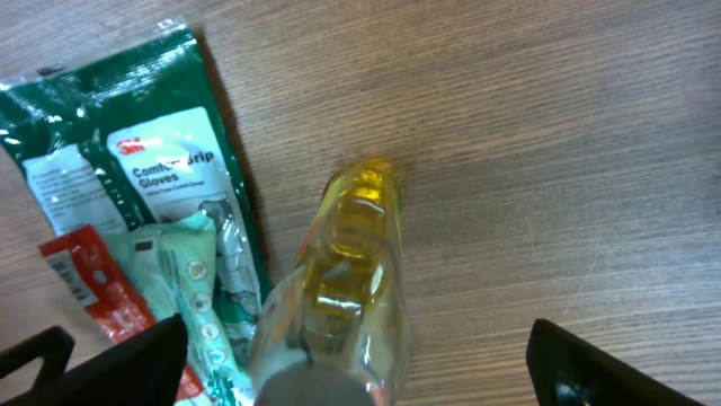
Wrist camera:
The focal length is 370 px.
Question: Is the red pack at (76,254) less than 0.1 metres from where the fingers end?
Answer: No

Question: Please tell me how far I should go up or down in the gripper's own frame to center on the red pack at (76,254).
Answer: Down by 0.033 metres

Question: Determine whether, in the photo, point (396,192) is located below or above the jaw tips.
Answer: Above

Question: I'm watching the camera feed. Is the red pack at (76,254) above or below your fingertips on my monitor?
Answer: Above

